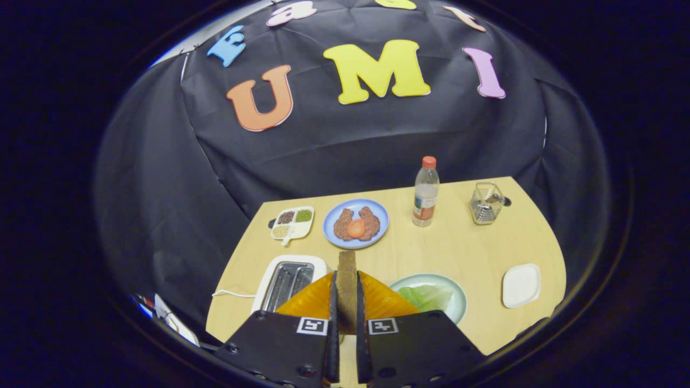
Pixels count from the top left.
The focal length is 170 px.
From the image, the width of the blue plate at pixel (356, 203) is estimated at 20.3 cm.
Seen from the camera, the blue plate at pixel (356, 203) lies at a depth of 59.6 cm.
